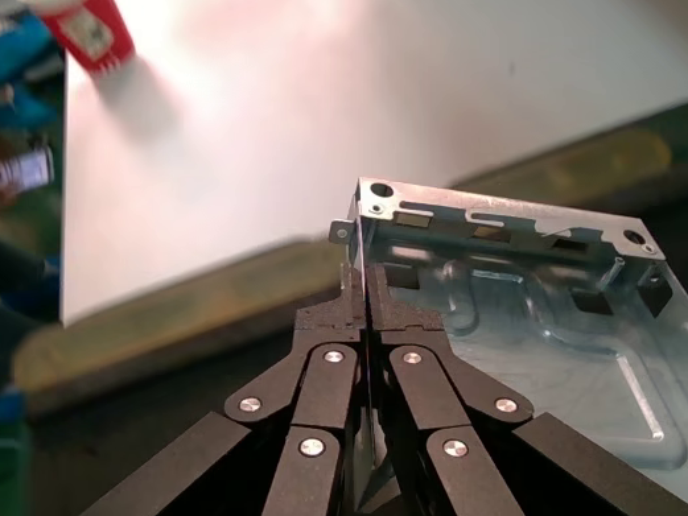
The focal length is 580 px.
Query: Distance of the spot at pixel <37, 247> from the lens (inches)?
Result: 76.8 in
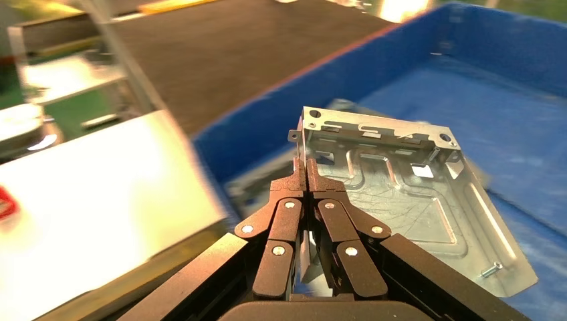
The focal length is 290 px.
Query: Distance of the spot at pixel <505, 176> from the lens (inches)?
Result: 13.4 in
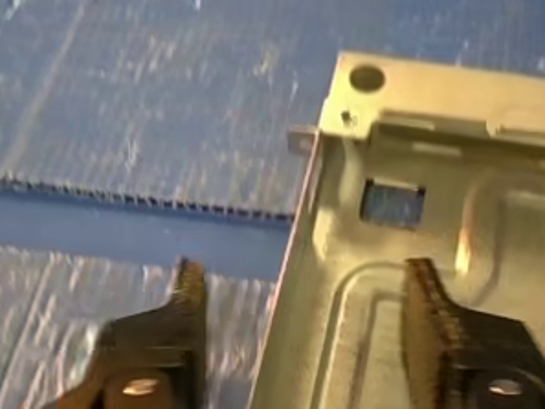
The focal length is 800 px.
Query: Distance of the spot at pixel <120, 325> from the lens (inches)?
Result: 4.7 in
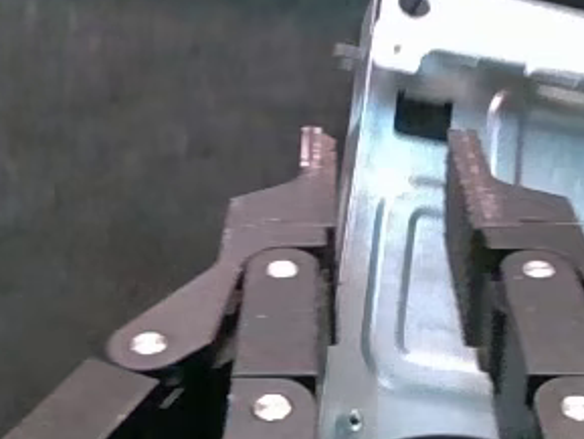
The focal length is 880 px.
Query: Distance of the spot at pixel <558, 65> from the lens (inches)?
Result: 6.7 in
